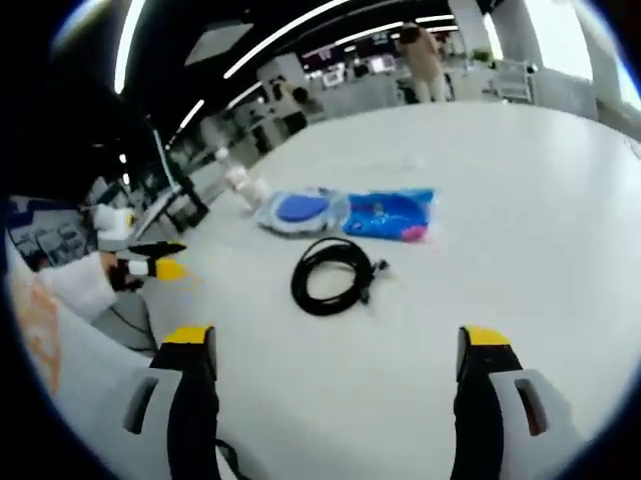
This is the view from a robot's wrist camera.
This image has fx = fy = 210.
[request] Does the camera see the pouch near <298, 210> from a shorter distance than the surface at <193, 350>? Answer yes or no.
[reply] No.
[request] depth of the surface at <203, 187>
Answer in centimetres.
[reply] That's 182.4 cm.
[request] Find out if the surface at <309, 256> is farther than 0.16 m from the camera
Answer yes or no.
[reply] Yes.
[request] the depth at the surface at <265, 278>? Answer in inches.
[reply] Its depth is about 12.5 in.
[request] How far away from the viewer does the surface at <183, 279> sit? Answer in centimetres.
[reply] The depth is 41.9 cm.
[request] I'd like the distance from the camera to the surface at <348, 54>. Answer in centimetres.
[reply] I'd say 260.8 cm.
